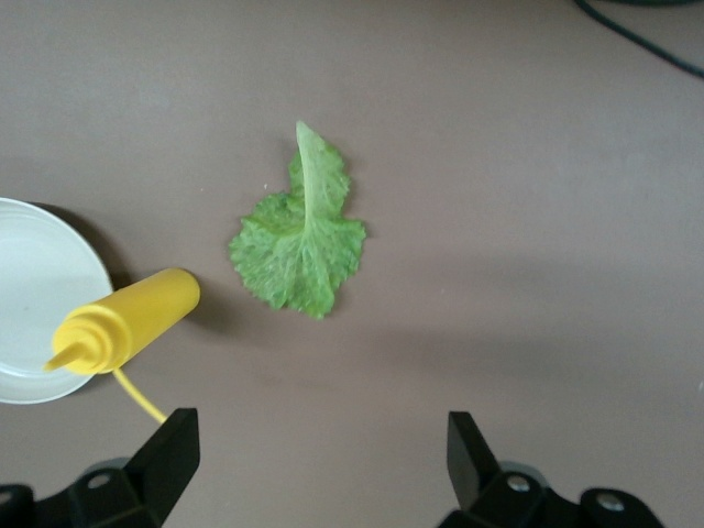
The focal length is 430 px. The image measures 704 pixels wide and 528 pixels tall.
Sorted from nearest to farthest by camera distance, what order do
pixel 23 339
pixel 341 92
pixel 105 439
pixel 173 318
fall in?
pixel 173 318 < pixel 341 92 < pixel 23 339 < pixel 105 439

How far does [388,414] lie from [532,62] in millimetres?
360

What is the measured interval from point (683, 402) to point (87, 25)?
67.3 cm

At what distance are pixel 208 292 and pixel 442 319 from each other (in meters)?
0.230

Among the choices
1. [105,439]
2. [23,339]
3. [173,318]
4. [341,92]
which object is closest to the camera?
[173,318]

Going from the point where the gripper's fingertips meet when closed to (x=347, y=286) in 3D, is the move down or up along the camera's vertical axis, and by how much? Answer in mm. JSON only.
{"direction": "up", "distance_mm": 40}

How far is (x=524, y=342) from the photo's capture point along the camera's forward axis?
42.3 cm

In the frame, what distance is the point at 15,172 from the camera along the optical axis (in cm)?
39.0

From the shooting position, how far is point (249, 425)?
44.2 cm

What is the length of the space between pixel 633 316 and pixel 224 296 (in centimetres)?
40.2

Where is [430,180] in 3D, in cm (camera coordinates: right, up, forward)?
(7.0, 7.8, 39.2)

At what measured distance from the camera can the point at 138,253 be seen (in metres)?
0.405

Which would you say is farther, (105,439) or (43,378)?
(105,439)

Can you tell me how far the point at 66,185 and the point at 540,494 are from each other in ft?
1.467

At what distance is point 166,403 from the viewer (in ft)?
1.434

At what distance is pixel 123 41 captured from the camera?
0.368m

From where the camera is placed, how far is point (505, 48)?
368mm

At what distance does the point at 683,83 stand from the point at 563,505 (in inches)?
16.69

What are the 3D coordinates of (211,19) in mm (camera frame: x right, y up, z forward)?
(-123, 213, 364)

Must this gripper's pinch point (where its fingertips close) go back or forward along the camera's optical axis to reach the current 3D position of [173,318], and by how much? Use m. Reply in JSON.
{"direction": "forward", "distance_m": 0.188}

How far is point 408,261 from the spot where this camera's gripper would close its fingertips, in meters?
0.259

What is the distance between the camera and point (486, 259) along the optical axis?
0.406 metres

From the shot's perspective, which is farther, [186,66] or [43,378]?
[43,378]

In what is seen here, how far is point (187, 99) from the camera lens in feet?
1.238

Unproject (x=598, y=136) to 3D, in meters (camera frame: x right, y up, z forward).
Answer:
(0.222, 0.117, 0.383)

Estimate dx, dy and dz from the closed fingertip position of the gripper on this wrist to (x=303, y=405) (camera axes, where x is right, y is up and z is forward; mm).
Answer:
(-42, -84, 273)

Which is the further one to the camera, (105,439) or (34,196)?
(105,439)
